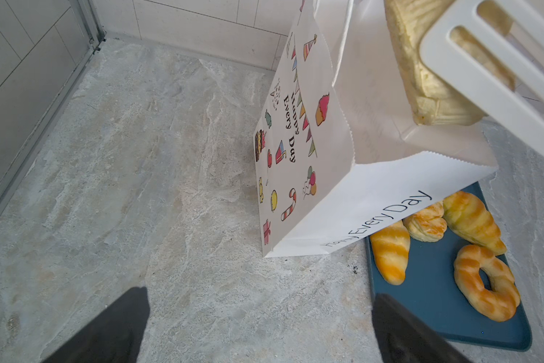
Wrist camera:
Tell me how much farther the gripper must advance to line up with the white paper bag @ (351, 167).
7.6 cm
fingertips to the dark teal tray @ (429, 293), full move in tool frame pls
Right by 27.7 cm / down by 27.4 cm / forward by 19.9 cm
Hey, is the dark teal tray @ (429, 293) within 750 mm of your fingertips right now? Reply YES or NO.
YES
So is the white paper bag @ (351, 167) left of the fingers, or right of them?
Right
